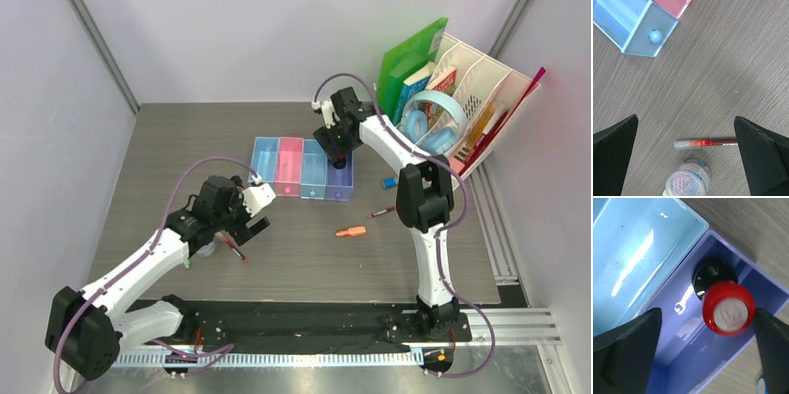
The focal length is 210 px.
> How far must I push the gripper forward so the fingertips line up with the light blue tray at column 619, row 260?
About 57 mm
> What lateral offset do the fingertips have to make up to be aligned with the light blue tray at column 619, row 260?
80 mm left
